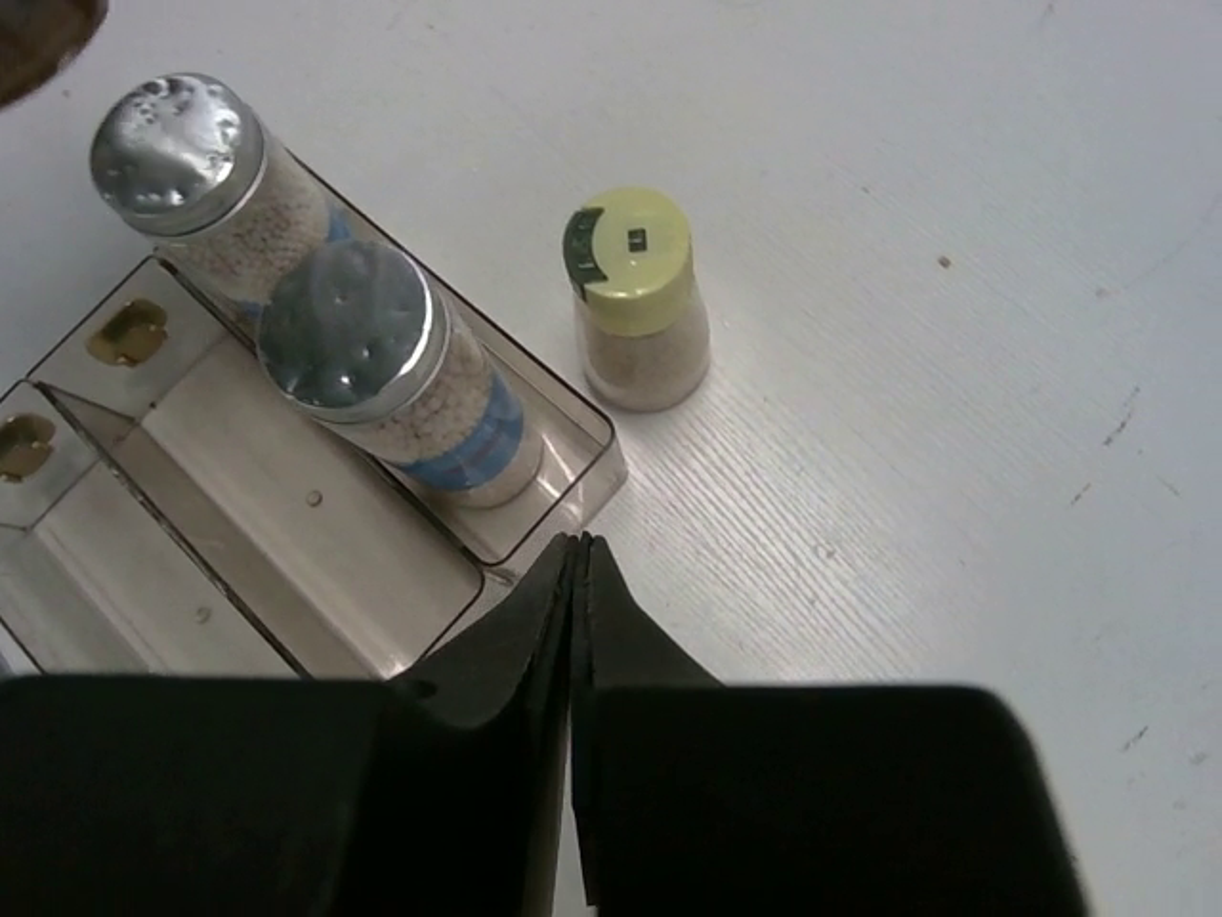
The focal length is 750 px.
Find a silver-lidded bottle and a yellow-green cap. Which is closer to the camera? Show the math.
Silver-lidded bottle: pixel (367, 344), depth ≈ 22.2 cm
Yellow-green cap: pixel (631, 237), depth ≈ 27.2 cm
Comparison: 22.2 < 27.2
Closer to the camera: silver-lidded bottle
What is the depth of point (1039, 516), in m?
0.34
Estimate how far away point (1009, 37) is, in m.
0.40
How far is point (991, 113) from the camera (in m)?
0.39
